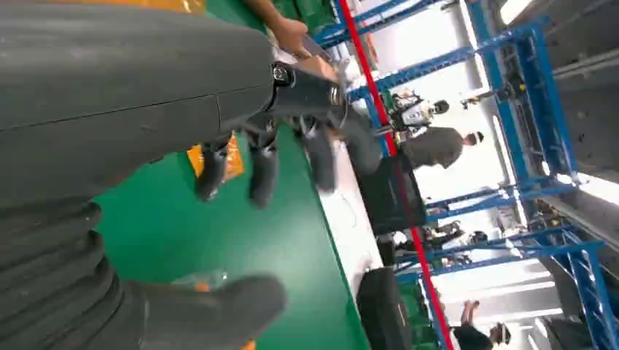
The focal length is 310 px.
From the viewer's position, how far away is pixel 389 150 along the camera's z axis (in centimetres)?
218.4

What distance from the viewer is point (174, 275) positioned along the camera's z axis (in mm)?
352

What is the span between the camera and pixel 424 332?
2.240 metres

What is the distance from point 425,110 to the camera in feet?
10.449

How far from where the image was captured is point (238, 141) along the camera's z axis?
0.567m
